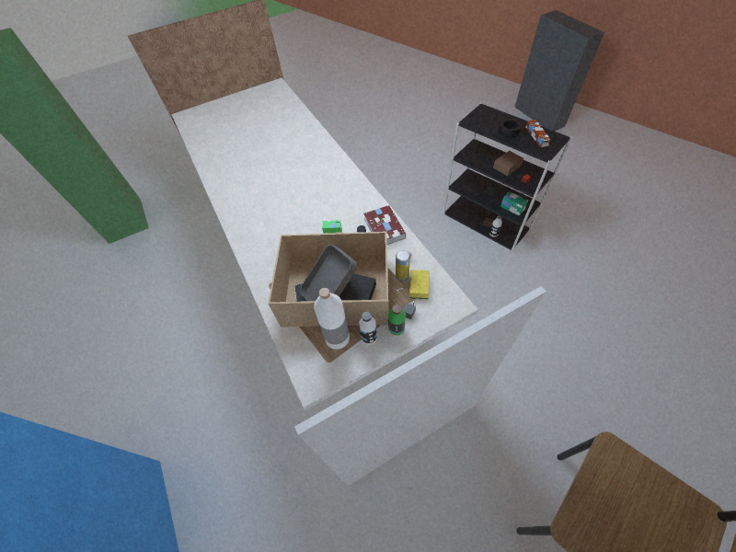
1. I'm wondering how far pixel (340, 212) is from the tray at (328, 273).
41 cm.
2. How far away from the viewer does the bottle at (396, 320) sit?
126 cm.
3. In this picture, how far from the camera is the tray at (328, 273)?
140 cm.
